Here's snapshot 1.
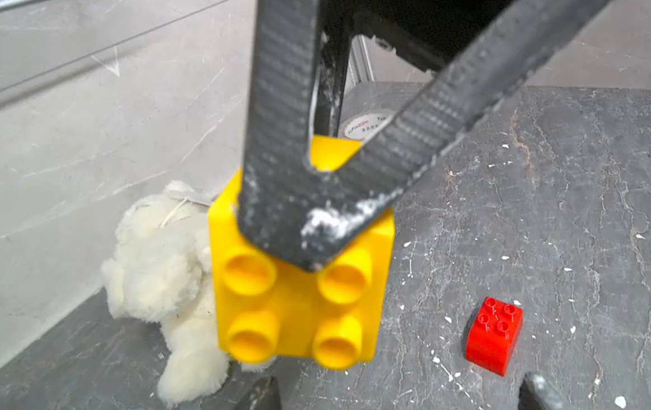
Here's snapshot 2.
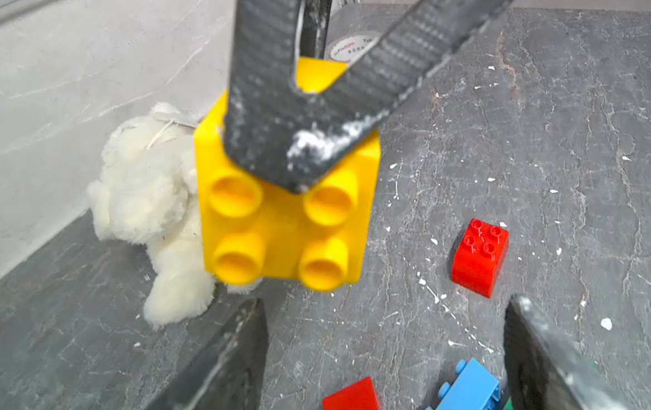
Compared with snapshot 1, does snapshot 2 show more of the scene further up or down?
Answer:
down
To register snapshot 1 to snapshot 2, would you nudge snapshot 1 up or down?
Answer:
up
